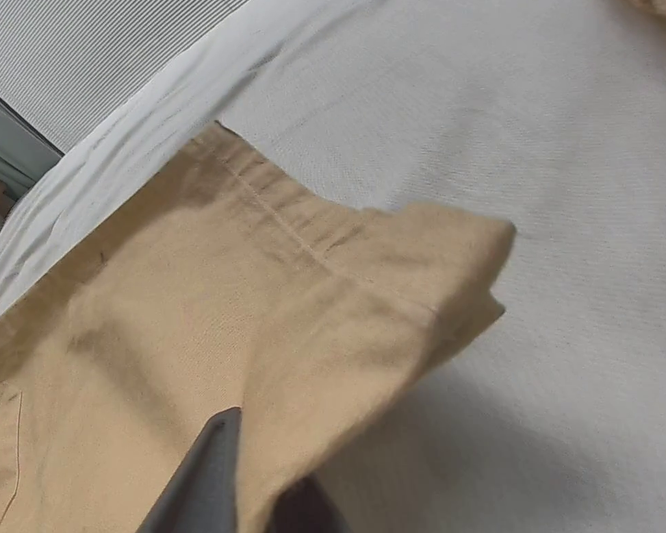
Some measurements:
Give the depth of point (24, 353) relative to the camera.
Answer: about 7.6in
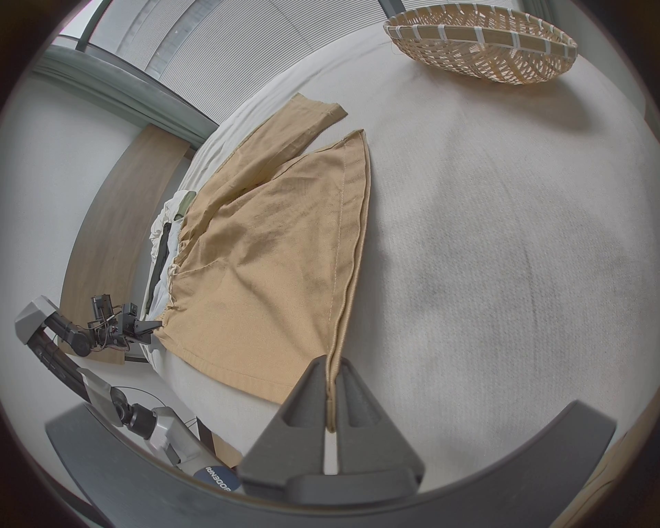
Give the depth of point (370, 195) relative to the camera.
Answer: about 5.1in
